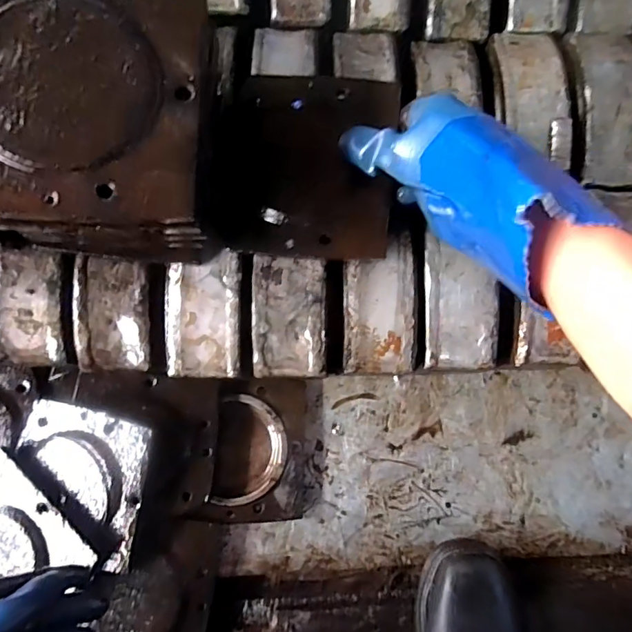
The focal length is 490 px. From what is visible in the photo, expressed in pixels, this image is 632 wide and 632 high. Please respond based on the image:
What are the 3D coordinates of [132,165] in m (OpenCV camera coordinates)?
(-0.108, -0.088, 0.285)

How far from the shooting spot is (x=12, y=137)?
27.7cm

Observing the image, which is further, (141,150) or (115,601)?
(115,601)

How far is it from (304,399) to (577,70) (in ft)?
1.411

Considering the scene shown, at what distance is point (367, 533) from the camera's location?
0.540 meters

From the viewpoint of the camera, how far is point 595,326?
0.270 meters

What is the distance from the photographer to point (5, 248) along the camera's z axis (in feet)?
1.278

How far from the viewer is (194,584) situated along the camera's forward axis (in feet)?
1.639

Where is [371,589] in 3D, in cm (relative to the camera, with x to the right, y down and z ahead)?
(6.0, 29.7, 52.9)

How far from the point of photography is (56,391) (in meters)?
0.537

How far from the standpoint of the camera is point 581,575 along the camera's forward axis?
539 millimetres

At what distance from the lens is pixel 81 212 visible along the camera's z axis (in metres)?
0.281

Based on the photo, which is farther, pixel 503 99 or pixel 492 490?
pixel 492 490

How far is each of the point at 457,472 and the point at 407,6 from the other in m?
0.496

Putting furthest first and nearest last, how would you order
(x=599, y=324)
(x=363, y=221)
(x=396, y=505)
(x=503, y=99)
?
(x=396, y=505), (x=503, y=99), (x=363, y=221), (x=599, y=324)

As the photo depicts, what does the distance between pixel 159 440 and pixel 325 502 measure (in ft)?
0.641

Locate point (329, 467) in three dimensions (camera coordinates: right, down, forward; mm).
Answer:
(15, 173, 555)

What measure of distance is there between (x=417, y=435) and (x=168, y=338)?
315 mm

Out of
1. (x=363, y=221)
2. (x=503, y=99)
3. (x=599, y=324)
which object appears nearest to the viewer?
(x=599, y=324)

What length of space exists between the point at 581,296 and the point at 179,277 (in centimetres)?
29.3

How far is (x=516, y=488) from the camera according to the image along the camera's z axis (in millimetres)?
557

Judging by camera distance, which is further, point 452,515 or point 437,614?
point 452,515

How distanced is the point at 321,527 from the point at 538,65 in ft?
1.695
